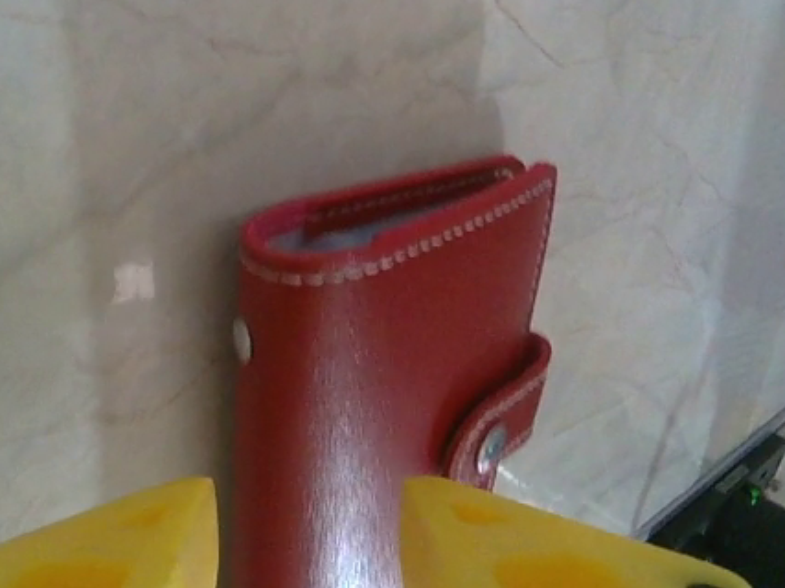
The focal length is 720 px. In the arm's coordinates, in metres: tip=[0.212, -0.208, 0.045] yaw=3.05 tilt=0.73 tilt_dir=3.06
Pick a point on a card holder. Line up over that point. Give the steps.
Card holder: pixel (392, 359)
Spot straight below the gripper: (173, 401)
Offset right in the picture ≈ 0.027 m
Offset up in the picture ≈ 0.006 m
Picture right, in the arm's axes = (cos(yaw), sin(yaw)) = (cos(3.05), sin(3.05)) = (-0.996, 0.091)
Picture up, in the arm's axes = (-sin(yaw), cos(yaw)) = (-0.091, -0.996)
Move = offset right · picture right + offset up · picture up = 0.027 · (-0.996, 0.091) + 0.006 · (-0.091, -0.996) = (-0.027, -0.004) m
New position = tip + move = (0.212, -0.208) + (-0.027, -0.004) = (0.185, -0.212) m
Distance to move = √((-0.027)² + (-0.004)²) = 0.027 m
Lined up before moving (within 0.02 m)? 0.027 ≥ 0.02, so no
